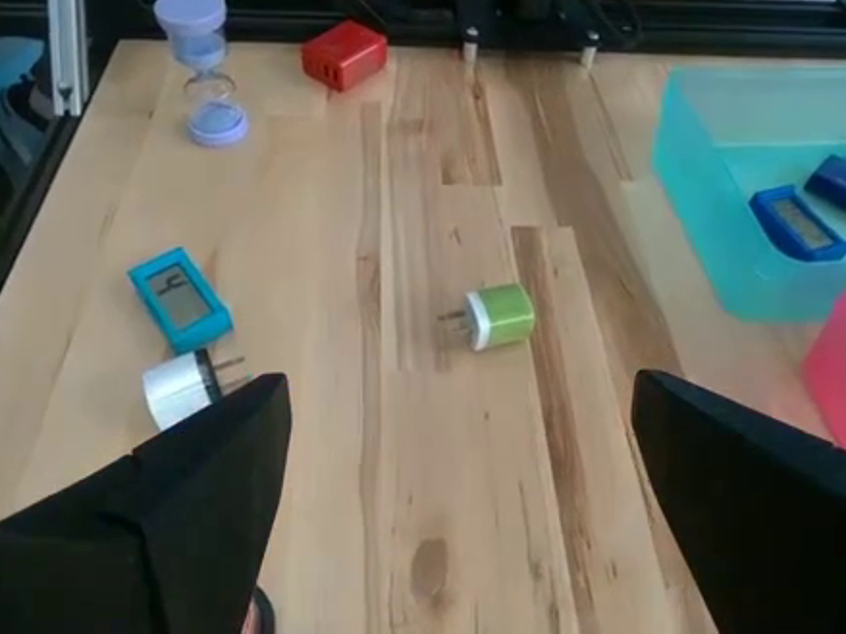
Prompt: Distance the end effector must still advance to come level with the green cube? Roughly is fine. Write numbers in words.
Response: twenty-two centimetres

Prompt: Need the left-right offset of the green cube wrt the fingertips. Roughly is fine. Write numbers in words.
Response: right by four centimetres

